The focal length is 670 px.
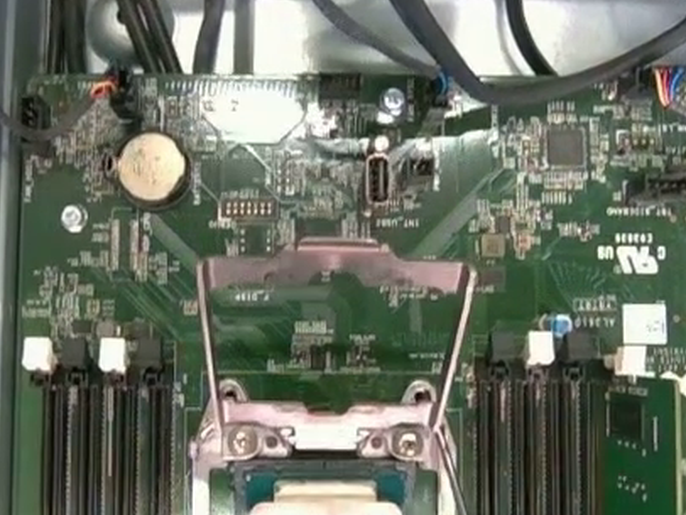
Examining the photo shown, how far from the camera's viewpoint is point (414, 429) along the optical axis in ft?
0.613

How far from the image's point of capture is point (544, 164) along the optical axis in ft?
0.674

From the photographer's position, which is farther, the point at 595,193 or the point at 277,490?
the point at 595,193

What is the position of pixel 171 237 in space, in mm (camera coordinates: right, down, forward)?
(-51, -6, 195)

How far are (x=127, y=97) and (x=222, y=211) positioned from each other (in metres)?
0.042

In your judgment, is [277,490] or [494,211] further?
[494,211]

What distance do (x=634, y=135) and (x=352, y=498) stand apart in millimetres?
136

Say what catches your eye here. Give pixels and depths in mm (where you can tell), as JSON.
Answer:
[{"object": "green board", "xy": [578, 220], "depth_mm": 204}, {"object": "cover", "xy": [333, 259]}]

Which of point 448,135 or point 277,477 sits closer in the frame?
point 277,477

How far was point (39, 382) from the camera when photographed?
17.6 cm

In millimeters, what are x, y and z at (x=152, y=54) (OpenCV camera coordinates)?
(-60, -64, 212)

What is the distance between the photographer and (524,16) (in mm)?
224

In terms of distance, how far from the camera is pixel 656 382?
0.170 meters

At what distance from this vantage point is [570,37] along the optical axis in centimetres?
22.5

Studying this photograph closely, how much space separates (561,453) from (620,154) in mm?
90

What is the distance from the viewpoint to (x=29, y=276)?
0.191 meters

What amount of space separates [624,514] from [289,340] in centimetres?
10.2

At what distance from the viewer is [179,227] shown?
0.196m
